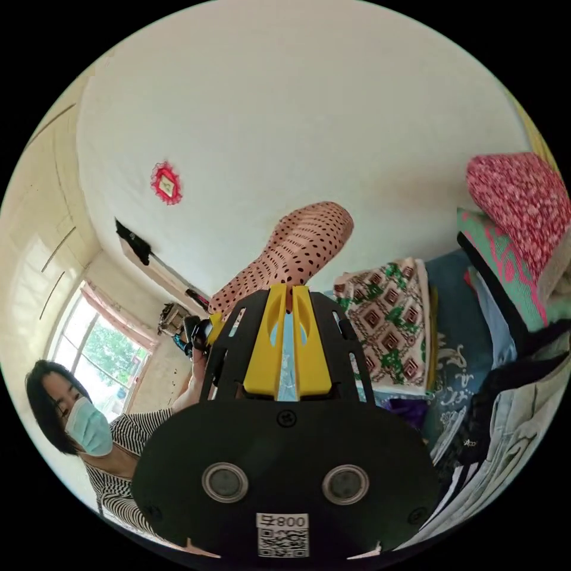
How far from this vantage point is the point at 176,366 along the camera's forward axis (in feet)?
11.372

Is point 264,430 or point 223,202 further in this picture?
point 223,202

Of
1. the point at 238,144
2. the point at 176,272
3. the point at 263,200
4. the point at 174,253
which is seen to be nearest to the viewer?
the point at 238,144

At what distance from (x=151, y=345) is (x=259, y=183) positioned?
4401 mm

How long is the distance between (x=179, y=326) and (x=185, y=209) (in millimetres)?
2845

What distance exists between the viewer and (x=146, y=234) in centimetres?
134.3

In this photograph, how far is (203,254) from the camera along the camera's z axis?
1308 millimetres

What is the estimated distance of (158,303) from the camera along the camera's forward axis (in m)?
3.498

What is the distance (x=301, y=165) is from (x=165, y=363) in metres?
4.779

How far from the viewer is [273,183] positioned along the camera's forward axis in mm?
666

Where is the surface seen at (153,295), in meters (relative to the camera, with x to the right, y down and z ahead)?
(-3.438, 0.137, 3.451)

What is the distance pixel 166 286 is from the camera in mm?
2678

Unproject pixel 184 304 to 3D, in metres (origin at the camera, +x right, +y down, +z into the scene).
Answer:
(-2.058, 0.281, 2.920)

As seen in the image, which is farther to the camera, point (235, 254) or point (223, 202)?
point (235, 254)

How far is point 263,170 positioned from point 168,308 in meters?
3.523

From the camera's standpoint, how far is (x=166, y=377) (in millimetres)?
3203

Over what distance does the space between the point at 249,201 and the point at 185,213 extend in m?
0.557

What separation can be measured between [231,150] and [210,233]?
62.4 cm

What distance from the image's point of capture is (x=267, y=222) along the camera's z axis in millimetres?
857

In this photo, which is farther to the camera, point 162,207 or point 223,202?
point 162,207

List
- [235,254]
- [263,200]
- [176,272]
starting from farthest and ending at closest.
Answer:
[176,272] > [235,254] > [263,200]

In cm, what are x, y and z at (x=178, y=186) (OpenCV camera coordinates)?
(-70.0, -66.1, 80.2)

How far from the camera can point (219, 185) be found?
749 millimetres
